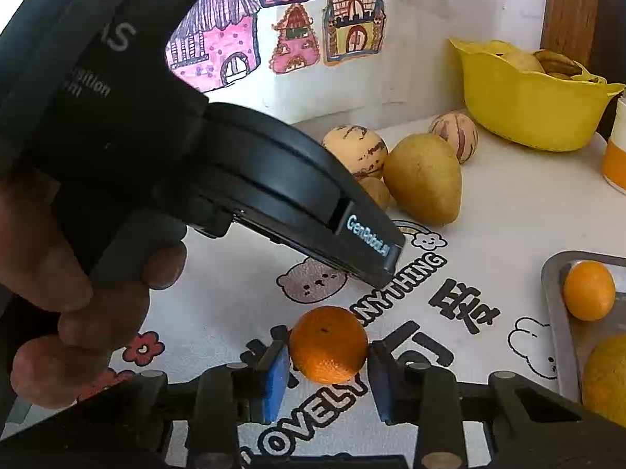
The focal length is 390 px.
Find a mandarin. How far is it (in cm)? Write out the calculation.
Position in the image: (328, 342)
Edges: (328, 306), (328, 385)
Span in the image = 385 - 306 = 79 px
Actual span: about 2.7 cm
Distance = focal length * actual span / span in the image = 390 * 2.7 / 79 = 13.3 cm
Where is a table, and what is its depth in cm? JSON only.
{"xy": [522, 221], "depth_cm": 27.3}
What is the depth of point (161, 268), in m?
0.118
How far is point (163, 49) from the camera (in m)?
0.067
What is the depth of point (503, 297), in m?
0.209
